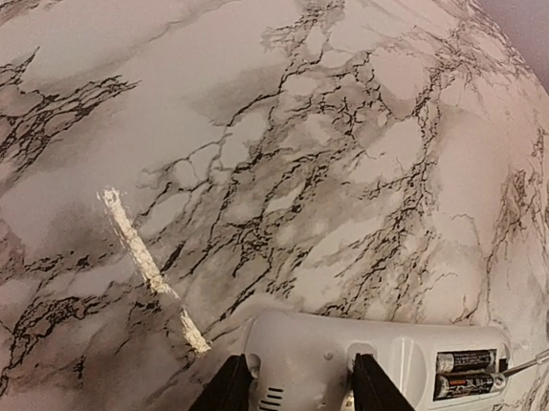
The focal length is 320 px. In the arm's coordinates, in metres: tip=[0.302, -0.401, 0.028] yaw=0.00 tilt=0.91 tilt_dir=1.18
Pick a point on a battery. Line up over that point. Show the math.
Battery: pixel (465, 360)
Spot straight below the gripper: (301, 370)
Error right in the picture ≈ 0.079 m
Error up in the picture ≈ -0.007 m (measured parallel to the ground, though from here the point appears above the landing spot)
Picture right, in the arm's axes = (cos(yaw), sin(yaw)) = (cos(0.00), sin(0.00)) = (1.000, 0.000)
Picture up, in the arm's axes = (-sin(yaw), cos(yaw)) = (0.000, 1.000)
Move = error right * picture right + error up * picture up = 0.079 * (1.000, 0.000) + (-0.007) * (0.000, 1.000) = (0.079, -0.007) m
Goal = tip + move = (0.302, -0.401) + (0.079, -0.007) = (0.381, -0.408) m
Length of the move = sqrt(0.079^2 + (-0.007)^2) = 0.079 m
Lined up to begin with (within 0.02 m)? 0.079 >= 0.02, so no
